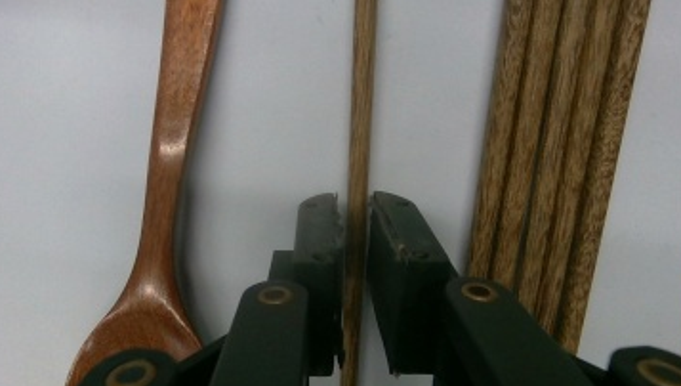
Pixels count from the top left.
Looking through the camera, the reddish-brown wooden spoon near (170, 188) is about 10.2 centimeters away.
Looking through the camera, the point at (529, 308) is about 10.7 centimeters away.
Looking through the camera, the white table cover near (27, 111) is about 11.0 centimeters away.
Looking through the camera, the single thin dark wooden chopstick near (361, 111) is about 10.7 centimeters away.
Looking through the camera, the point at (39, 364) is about 11.6 centimeters away.
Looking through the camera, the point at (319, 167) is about 11.0 centimeters away.
